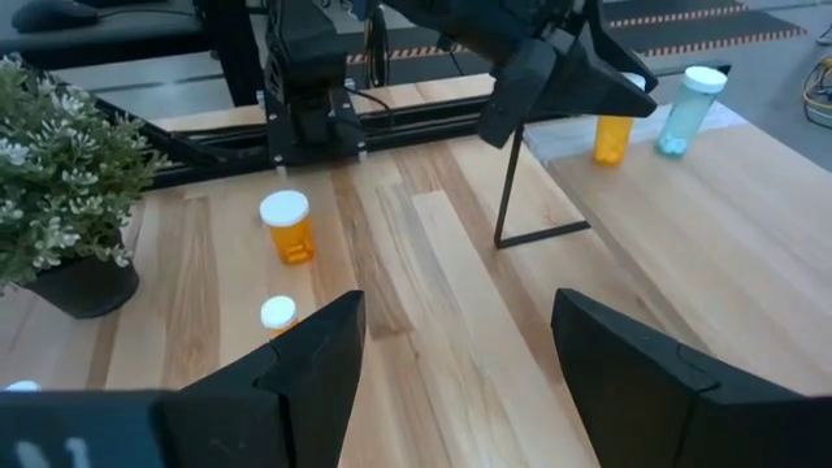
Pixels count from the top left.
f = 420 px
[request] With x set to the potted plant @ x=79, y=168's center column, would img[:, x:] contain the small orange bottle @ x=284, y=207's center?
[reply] yes
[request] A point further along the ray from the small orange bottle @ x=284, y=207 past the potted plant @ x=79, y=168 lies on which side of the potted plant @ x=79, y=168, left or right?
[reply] left
